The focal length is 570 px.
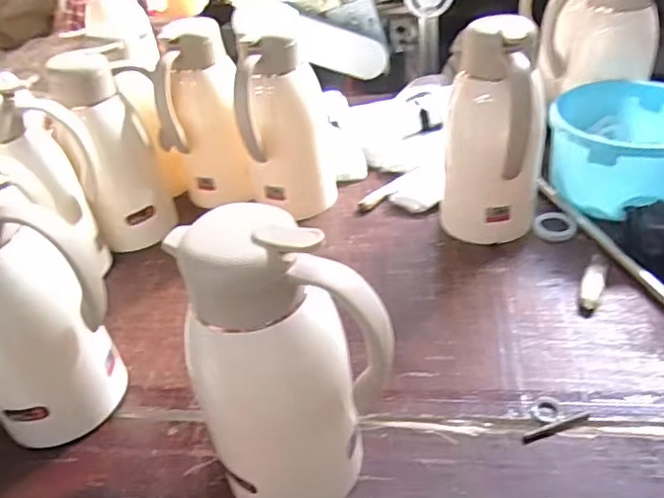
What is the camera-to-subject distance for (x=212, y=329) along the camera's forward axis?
419mm

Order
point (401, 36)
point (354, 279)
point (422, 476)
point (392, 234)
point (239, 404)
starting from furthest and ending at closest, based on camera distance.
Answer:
1. point (401, 36)
2. point (392, 234)
3. point (422, 476)
4. point (239, 404)
5. point (354, 279)

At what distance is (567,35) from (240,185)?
0.578m

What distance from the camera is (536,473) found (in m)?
0.527

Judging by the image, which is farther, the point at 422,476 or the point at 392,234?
the point at 392,234

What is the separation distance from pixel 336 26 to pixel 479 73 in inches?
24.40

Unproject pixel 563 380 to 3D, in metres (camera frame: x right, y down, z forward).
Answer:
(0.246, 0.140, 0.603)

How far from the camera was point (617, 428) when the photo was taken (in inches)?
21.82

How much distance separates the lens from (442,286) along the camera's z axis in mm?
737

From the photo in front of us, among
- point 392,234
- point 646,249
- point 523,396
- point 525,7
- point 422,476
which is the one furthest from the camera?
point 525,7

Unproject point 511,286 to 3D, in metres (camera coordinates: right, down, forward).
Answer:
(0.228, 0.047, 0.722)

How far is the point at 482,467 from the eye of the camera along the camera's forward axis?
1.769 ft

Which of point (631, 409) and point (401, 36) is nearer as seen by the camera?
point (631, 409)

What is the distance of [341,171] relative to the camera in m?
0.940

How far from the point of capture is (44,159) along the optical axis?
0.721 m

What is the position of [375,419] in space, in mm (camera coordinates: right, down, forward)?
(45, 176, 587)

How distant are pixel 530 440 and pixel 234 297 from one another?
13.44 inches

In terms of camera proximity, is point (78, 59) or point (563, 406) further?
point (78, 59)

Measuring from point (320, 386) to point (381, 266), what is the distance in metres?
0.338

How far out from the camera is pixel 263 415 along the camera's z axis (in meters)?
0.462

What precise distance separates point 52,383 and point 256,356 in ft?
0.852

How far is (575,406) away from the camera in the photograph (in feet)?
1.886

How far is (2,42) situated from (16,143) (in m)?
1.392
